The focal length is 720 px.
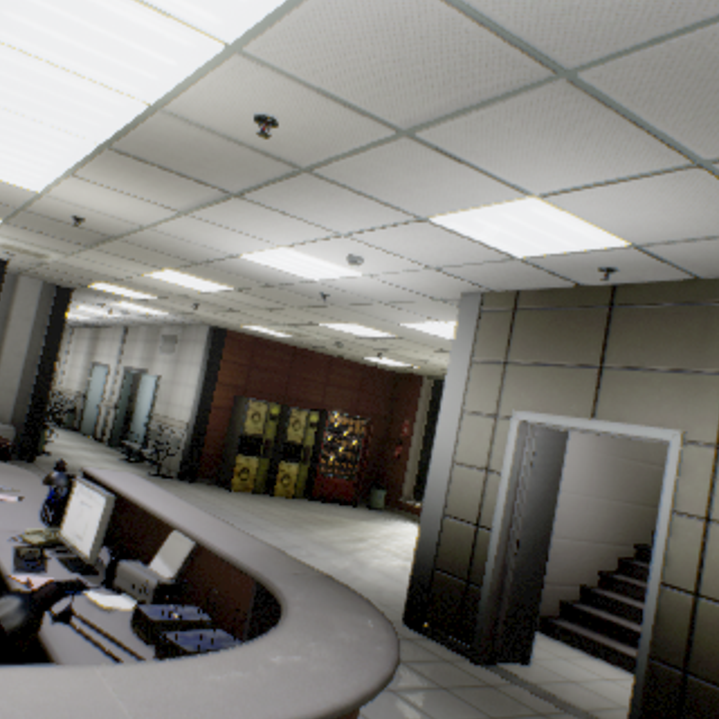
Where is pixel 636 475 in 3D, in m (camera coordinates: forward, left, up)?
(8.72, -3.26, -1.38)

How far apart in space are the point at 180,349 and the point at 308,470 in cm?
402

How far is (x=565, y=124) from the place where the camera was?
10.9 ft

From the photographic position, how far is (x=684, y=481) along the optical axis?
16.8 feet

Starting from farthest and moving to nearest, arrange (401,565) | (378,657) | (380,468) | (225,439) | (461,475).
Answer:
(380,468) → (225,439) → (401,565) → (461,475) → (378,657)

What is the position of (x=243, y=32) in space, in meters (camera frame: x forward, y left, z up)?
(2.99, 0.49, 1.37)

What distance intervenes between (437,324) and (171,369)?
8758 mm

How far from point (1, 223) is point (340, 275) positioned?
412 cm

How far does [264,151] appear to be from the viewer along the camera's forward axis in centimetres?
437

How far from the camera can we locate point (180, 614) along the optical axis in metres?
2.71

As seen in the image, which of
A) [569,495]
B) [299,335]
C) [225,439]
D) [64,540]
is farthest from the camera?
[225,439]

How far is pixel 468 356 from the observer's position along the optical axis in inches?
276

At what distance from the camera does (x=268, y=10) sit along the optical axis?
9.16 ft

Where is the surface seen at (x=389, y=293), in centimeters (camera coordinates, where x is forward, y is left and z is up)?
(800, -31, 73)

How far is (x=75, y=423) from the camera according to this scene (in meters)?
22.0

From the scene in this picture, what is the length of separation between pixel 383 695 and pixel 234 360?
10901 millimetres

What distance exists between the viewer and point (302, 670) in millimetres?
1613

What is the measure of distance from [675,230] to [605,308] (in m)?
1.53

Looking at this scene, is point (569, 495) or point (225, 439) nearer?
point (569, 495)

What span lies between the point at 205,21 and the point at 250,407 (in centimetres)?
1209

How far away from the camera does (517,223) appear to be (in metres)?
4.84

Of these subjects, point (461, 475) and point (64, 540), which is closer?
point (64, 540)
